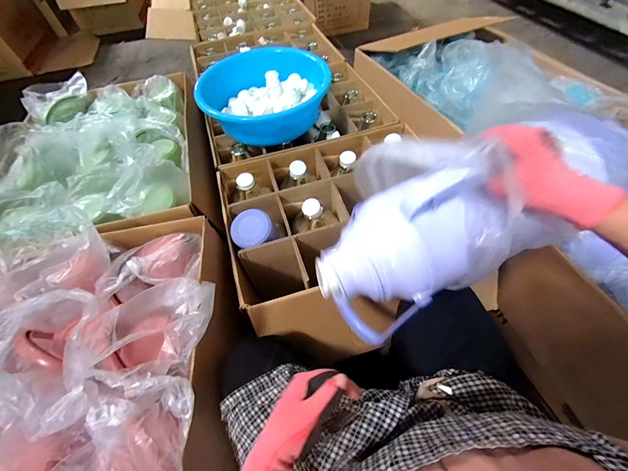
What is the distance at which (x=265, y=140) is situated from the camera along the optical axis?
0.809m

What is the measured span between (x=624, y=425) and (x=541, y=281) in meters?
0.262

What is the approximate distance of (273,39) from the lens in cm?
128.4

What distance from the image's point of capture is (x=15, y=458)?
13.23 inches

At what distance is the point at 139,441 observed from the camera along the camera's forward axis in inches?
13.90

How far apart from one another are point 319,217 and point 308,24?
45.27 inches

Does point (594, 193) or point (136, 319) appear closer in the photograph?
point (594, 193)

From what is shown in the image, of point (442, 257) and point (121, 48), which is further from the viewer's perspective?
point (121, 48)

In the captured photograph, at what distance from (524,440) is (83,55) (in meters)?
2.929

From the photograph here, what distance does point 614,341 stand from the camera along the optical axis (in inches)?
18.07

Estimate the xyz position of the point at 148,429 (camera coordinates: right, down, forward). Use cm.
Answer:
(-22.0, 25.8, 36.6)

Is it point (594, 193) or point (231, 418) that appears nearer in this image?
point (594, 193)

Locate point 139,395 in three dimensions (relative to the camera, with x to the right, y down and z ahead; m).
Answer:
(-0.246, 0.226, 0.389)

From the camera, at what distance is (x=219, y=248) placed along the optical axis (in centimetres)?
64.0

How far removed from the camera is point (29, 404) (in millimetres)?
344

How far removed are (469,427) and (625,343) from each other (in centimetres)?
39.4

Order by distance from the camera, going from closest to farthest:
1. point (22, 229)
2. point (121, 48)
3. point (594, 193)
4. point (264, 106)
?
1. point (594, 193)
2. point (22, 229)
3. point (264, 106)
4. point (121, 48)

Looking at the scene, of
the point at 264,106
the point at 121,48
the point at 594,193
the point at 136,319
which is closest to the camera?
the point at 594,193

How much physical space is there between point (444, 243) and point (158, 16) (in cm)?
174.0

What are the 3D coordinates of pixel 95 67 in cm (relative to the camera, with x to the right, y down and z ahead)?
(-160.3, -123.4, 202.3)

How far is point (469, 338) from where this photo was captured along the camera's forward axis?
0.464m

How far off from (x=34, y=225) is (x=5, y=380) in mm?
342

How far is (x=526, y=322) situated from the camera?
59.1 cm
